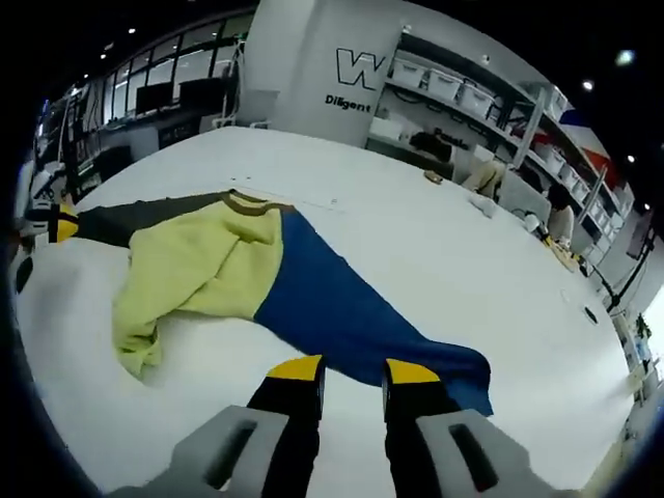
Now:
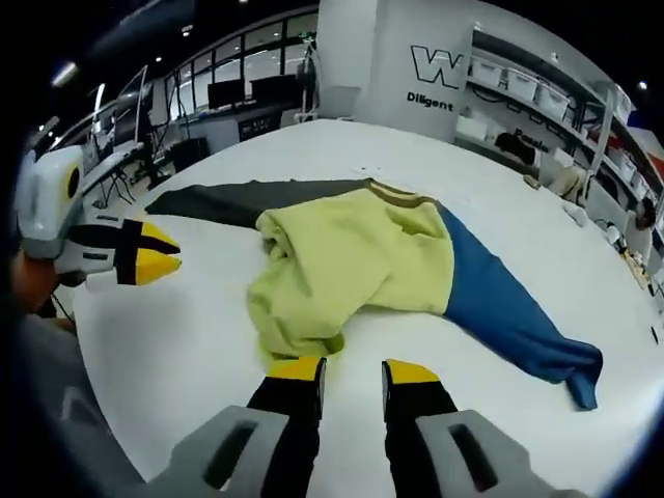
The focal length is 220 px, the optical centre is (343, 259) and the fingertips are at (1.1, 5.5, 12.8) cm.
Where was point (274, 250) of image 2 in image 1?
[132, 266]
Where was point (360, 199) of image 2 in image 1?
[208, 213]
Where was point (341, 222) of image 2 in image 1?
[187, 236]
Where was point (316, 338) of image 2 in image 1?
[141, 338]
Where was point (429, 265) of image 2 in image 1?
[253, 271]
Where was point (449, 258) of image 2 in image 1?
[276, 264]
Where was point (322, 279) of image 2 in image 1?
[141, 289]
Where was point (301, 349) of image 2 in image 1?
[134, 345]
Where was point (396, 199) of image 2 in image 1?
[247, 209]
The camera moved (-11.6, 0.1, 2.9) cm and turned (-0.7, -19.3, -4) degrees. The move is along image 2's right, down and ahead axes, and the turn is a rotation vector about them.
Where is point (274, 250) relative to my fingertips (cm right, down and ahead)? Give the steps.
Same point in image 1: (132, 266)
Lens distortion: too large to triangulate
Depth by eye ≈ 22.6 cm
Right of the camera ≈ -7.4 cm
Down from the camera ≈ -1.0 cm
From the fingertips = (right, down, depth) - fingertips = (-7.4, -1.0, 22.6) - (1.1, 5.5, 12.8) = (-8.5, -6.5, 9.8) cm
Between the fingers? no
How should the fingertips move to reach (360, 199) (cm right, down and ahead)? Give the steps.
Same point in image 1: (208, 213)
Lens distortion: too large to triangulate
Depth by eye ≈ 31.8 cm
Right of the camera ≈ 2.5 cm
Down from the camera ≈ -8.9 cm
From the fingertips = (right, down, depth) - fingertips = (2.5, -8.9, 31.8) - (1.1, 5.5, 12.8) = (1.4, -14.4, 19.0) cm
Between the fingers? no
